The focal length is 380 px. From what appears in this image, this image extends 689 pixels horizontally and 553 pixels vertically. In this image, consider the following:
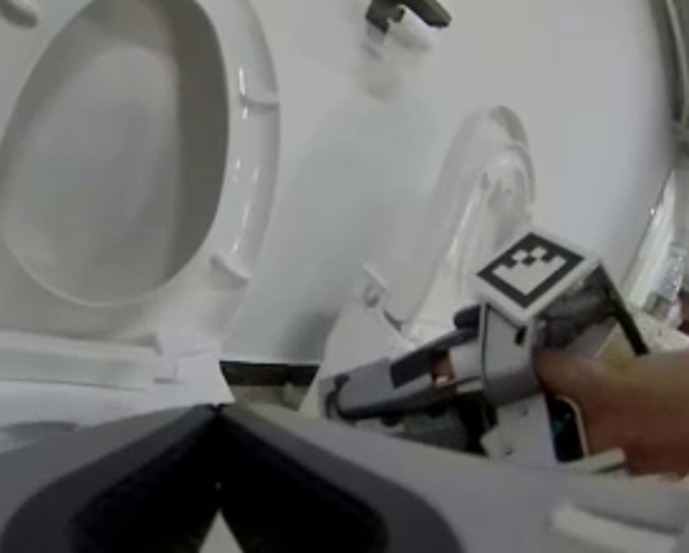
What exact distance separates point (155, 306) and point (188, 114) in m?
0.210

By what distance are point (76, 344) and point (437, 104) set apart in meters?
1.067

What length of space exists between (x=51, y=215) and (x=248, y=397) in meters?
0.908

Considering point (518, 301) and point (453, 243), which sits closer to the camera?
point (518, 301)

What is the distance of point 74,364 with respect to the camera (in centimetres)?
29.2

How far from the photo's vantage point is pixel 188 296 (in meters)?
0.379

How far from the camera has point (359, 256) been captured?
3.723 ft

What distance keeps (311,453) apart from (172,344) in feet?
1.118

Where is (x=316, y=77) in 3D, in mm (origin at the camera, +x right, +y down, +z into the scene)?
(-40, -431, 772)

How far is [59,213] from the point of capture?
0.300 meters

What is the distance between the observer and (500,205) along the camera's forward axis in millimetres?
1023

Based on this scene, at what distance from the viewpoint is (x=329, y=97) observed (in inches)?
32.21

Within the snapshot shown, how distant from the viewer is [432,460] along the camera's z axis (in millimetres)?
83

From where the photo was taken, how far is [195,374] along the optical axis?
40.5 centimetres

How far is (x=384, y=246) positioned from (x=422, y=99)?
0.430m

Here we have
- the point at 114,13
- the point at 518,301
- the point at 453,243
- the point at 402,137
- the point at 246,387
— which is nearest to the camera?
the point at 518,301

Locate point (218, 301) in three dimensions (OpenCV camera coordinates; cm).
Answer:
(-13.7, 3.0, 40.9)

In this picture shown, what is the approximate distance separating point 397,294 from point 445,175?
0.905 ft

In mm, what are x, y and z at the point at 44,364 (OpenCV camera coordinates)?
(-262, 91, 271)

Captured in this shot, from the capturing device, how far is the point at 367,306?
896mm

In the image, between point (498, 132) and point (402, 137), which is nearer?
point (498, 132)

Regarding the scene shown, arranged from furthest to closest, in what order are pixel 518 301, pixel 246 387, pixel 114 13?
pixel 246 387
pixel 114 13
pixel 518 301

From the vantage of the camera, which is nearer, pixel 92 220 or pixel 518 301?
pixel 518 301
